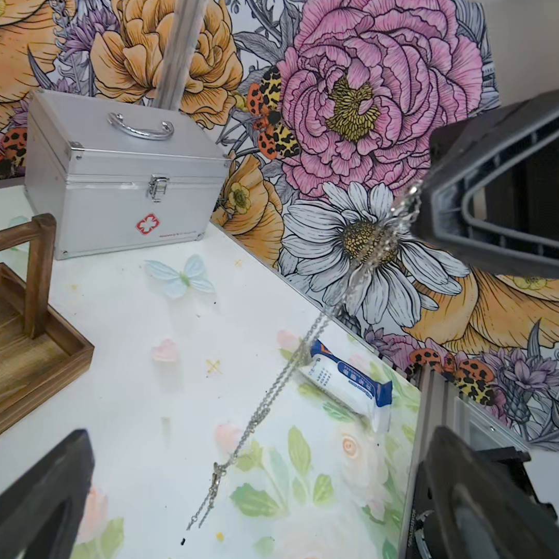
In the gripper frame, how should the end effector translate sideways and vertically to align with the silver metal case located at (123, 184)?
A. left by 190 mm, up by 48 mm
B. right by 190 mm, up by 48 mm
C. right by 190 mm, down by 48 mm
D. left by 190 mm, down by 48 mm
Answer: D.
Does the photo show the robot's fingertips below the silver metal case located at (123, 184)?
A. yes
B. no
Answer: A.
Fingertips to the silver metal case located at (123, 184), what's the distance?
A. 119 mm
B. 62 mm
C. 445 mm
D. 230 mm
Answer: C.
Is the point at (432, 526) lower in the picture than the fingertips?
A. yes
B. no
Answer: A.
